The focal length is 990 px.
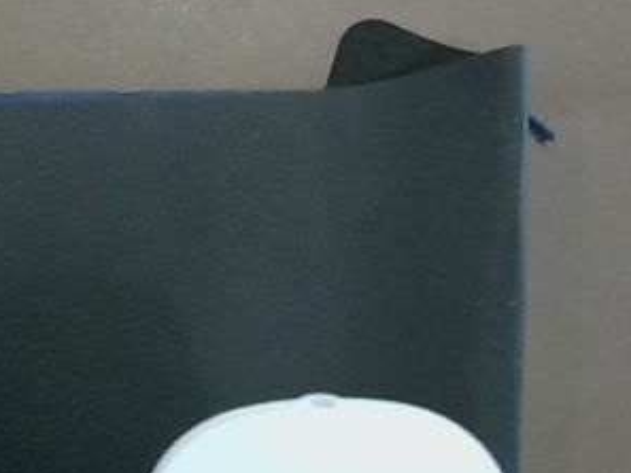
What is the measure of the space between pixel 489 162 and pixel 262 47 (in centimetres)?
6.4

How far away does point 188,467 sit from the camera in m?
0.14

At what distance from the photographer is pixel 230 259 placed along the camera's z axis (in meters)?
0.23

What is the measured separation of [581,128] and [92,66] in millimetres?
132

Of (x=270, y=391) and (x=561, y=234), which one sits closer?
(x=270, y=391)

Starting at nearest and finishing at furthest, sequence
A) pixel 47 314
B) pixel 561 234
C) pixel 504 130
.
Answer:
pixel 47 314 < pixel 504 130 < pixel 561 234

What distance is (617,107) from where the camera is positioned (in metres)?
0.28

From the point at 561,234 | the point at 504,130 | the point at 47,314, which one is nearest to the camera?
the point at 47,314

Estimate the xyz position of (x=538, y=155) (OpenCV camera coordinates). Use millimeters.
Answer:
(60, -21, 270)

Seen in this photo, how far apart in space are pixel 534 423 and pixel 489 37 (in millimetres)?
105

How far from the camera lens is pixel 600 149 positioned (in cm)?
27.7

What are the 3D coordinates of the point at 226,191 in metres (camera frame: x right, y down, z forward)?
(-0.021, -0.011, 0.235)

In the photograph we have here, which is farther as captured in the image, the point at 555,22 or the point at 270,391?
the point at 555,22

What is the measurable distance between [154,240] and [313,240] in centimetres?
3.8

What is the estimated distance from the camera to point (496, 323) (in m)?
0.24

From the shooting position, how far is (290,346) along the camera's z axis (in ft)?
0.75

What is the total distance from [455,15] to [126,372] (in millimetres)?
133

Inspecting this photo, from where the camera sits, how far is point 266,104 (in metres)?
0.24

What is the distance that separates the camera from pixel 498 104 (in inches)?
9.74

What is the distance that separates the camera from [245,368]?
22.5cm

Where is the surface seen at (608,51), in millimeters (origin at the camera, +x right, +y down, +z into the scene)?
(82, -52, 286)

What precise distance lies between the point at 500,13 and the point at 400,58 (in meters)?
0.04
